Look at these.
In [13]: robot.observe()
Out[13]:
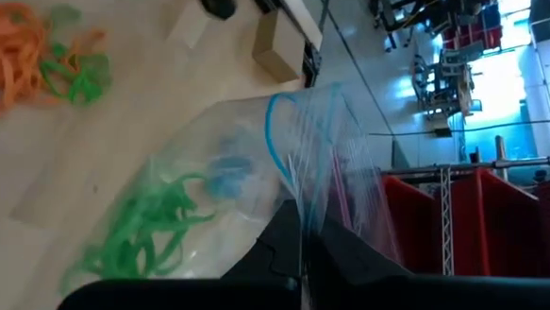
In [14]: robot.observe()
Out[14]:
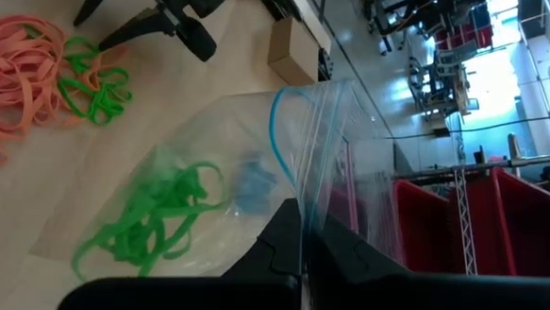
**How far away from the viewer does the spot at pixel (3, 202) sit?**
about 0.24 m

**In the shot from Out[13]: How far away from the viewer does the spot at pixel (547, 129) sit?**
about 4.42 m

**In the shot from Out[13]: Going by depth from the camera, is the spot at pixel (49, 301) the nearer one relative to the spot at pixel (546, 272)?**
yes

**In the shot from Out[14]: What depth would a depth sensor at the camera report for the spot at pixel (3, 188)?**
about 0.24 m

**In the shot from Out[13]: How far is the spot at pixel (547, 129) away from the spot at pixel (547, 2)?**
about 1.89 m

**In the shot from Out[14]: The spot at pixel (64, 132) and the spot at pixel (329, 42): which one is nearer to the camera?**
the spot at pixel (64, 132)

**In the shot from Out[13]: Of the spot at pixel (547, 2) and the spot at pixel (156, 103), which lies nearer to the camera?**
the spot at pixel (156, 103)

